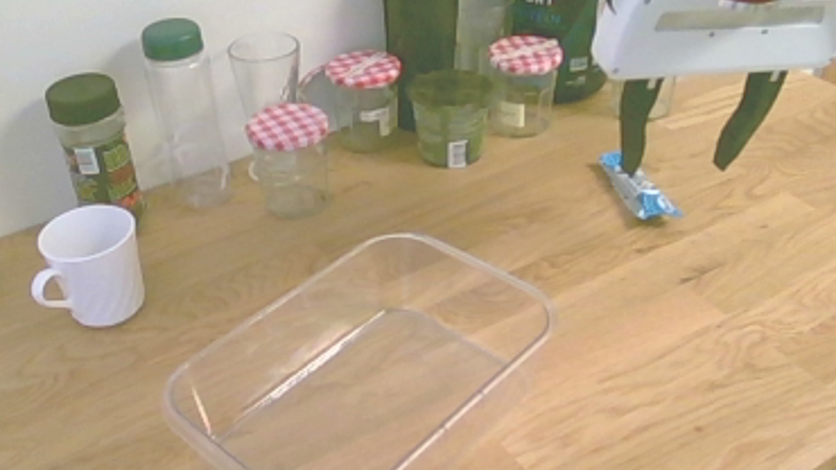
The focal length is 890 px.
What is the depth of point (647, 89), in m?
0.680
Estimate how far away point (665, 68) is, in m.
0.663
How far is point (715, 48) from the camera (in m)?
0.660
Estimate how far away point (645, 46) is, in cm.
64.7
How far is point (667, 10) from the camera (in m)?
0.635
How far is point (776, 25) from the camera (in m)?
0.658
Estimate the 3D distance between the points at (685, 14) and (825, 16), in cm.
11.7
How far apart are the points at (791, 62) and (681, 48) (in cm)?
9.9
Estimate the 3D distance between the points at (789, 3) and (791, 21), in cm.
1.9
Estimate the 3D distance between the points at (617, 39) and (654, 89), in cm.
6.5
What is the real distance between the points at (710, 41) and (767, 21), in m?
0.045
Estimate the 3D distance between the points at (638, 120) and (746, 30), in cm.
10.0
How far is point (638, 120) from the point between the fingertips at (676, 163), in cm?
7.6
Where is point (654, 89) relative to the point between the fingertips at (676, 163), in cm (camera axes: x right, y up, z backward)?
-4.2, 5.1, 6.7
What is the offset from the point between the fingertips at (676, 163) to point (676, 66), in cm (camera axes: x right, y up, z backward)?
-3.1, 6.4, 8.5
